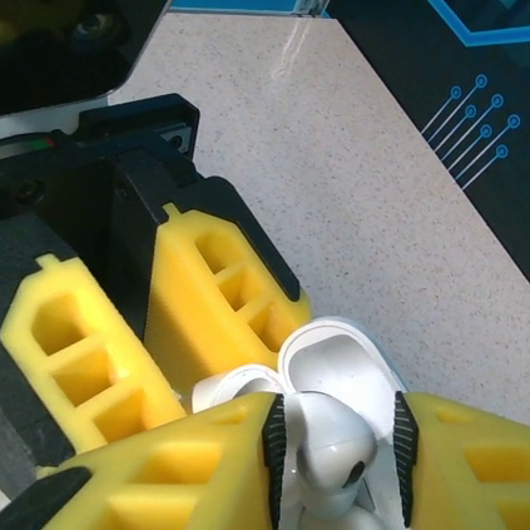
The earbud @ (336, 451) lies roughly 0.6 cm from the fingertips.
